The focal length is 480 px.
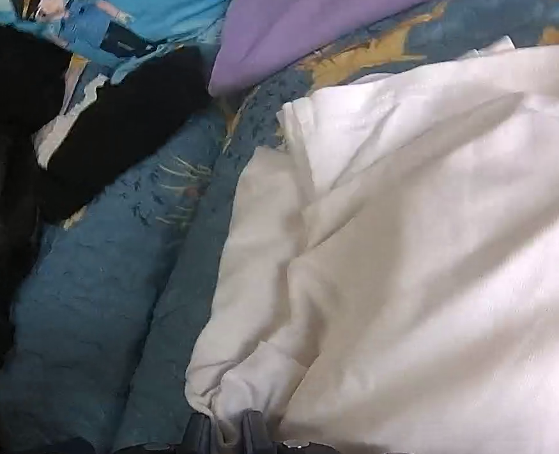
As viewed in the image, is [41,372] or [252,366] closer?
[252,366]

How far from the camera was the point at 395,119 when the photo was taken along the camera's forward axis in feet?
0.615

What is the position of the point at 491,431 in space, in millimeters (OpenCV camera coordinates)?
(53, 47, 100)

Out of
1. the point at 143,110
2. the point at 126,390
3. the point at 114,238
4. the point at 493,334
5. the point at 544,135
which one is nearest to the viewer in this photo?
the point at 493,334

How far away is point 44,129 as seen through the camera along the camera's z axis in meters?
0.659

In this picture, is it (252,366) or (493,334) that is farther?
(252,366)

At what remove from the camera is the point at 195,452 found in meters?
0.096

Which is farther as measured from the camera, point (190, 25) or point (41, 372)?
point (190, 25)

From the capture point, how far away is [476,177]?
14.0 centimetres

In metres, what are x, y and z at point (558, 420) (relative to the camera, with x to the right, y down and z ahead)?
(0.070, 0.043, 0.095)

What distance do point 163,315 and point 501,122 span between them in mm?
263

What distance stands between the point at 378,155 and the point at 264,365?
0.303 ft

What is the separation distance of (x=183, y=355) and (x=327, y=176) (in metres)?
0.157

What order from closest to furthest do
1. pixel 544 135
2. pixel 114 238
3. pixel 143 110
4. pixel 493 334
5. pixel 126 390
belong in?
pixel 493 334
pixel 544 135
pixel 126 390
pixel 114 238
pixel 143 110

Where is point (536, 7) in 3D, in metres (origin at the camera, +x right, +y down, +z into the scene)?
(0.152, -0.135, 0.229)

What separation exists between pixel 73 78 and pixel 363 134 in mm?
640

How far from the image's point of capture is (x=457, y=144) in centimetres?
15.2

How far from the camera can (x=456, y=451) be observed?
0.334ft

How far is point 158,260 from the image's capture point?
42.0cm

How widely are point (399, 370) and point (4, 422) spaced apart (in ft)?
1.533

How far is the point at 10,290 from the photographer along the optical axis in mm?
499

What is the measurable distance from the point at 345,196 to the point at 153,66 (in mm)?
442

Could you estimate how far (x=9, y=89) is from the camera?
0.633m
